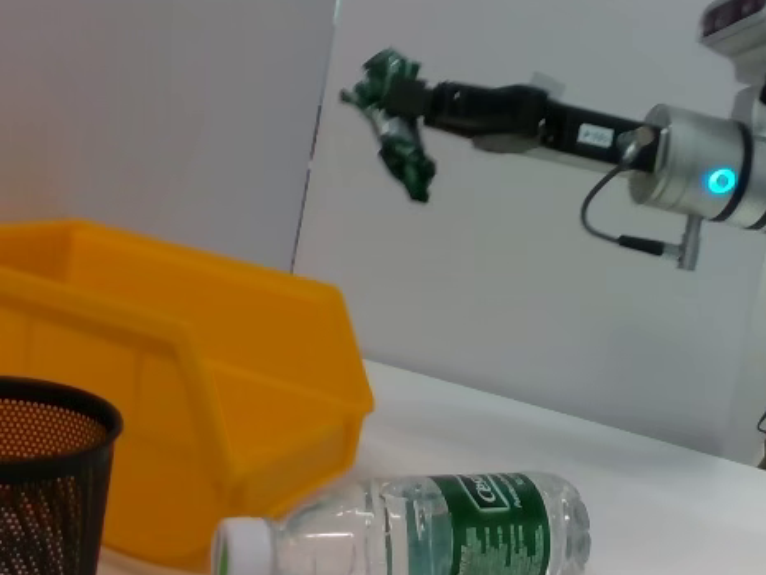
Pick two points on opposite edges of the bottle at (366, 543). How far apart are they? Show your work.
Actual size ~ 17.7 cm
Edge pixels: (213, 549), (589, 536)
Size in pixels = sqrt((589 - 213)**2 + (549 - 536)**2) = 376 px
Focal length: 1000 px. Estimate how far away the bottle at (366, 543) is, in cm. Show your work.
Distance = focal length * actual size / size in pixels = 1000 * 17.7 / 376 = 47.1 cm
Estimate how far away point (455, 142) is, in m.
0.86
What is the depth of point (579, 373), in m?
0.85
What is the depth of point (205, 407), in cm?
44.0
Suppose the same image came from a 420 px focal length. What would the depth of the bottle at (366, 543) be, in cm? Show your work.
Distance = focal length * actual size / size in pixels = 420 * 17.7 / 376 = 19.8 cm
